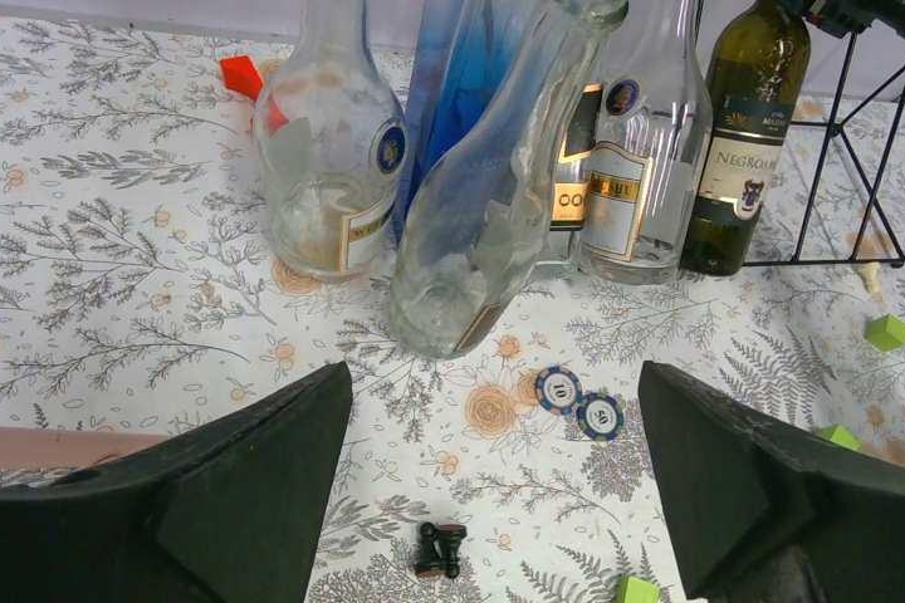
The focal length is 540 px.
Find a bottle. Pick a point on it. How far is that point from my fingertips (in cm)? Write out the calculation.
Where the fingertips would meet: at (494, 375), depth ≈ 14.9 cm
Bottle: at (475, 231), depth ≈ 28.3 cm
Forward = object depth − fingertip depth = 28.3 − 14.9 = 13.4 cm
Right of the fingertips ≈ -1.2 cm
Down from the fingertips ≈ -5.8 cm
Distance = √(forward² + right² + down²) = √(13.4² + (-1.2)² + (-5.8)²) = 14.7 cm
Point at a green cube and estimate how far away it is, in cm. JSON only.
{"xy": [886, 329], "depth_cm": 54.5}
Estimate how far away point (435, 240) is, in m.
0.30
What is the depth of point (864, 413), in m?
0.52
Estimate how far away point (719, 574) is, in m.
0.10
